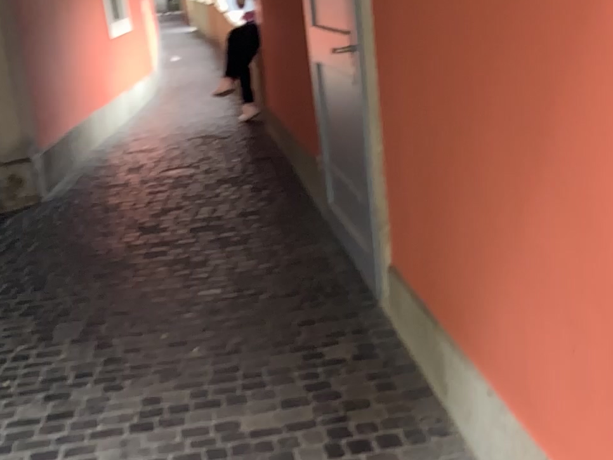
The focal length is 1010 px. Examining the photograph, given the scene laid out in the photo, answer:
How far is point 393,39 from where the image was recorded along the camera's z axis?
3.14 metres

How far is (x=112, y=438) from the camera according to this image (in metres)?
3.27

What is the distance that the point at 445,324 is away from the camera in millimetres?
2946

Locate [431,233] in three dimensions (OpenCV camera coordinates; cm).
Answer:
(37, 1, 299)

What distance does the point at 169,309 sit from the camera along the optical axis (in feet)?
14.4

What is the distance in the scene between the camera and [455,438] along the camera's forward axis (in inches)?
117

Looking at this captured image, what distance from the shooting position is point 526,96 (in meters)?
2.09

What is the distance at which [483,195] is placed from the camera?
97.2 inches

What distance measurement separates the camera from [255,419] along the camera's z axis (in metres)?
3.30

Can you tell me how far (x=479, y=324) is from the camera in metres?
2.63
